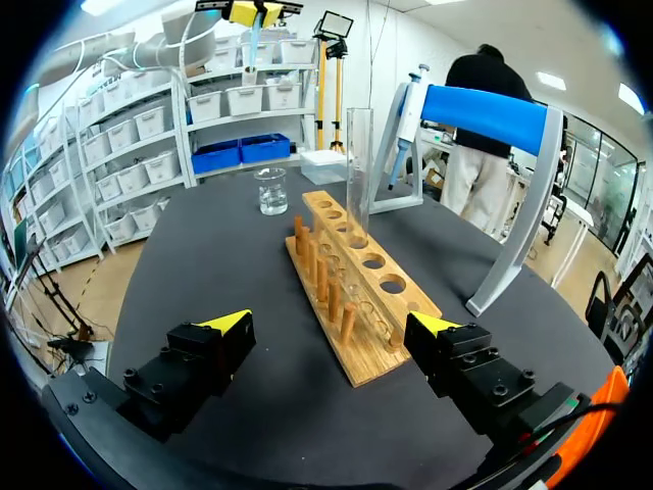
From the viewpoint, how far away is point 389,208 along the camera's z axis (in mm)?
447

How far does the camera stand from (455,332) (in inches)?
2.73

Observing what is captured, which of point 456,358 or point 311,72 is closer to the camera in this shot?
point 456,358

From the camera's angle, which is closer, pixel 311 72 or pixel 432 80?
pixel 311 72

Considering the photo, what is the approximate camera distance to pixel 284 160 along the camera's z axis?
1.752 m

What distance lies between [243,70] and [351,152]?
5.298 ft

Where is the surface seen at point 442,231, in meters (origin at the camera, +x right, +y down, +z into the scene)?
(0.220, -0.014, 0.385)

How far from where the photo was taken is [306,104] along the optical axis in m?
1.893

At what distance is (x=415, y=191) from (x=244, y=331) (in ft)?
1.559

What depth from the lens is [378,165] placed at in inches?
15.40

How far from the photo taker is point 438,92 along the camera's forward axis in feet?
0.818

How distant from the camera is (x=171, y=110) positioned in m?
1.253

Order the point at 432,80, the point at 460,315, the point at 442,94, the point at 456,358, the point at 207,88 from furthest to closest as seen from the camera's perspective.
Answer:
the point at 432,80, the point at 207,88, the point at 442,94, the point at 460,315, the point at 456,358

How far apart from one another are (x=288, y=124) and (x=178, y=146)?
1.205 metres

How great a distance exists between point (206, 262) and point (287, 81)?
157.9 centimetres

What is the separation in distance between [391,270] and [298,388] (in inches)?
5.51

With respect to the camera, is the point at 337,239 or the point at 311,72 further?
the point at 311,72

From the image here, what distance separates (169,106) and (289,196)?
181.5 cm

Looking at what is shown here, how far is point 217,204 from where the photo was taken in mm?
483

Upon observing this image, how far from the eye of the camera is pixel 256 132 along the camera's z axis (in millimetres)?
2003

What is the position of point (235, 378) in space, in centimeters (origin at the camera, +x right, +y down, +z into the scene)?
(-9.5, 13.9, 16.6)

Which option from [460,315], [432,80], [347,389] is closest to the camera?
[347,389]

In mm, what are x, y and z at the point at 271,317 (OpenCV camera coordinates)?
(-68, 92, 232)
